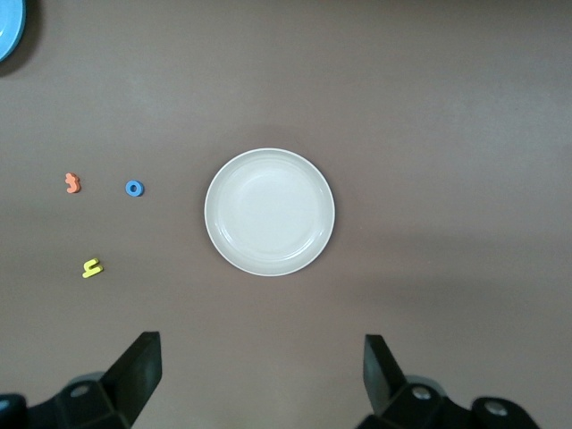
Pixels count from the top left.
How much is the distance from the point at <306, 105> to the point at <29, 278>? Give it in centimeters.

That's roughly 54.5 cm.

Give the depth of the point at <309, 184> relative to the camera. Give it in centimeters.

I'd say 53.2 cm.

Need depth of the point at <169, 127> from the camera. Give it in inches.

21.0 in.

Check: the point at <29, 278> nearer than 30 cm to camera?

no

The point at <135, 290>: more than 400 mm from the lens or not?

yes

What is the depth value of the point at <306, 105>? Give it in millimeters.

The depth is 521 mm.

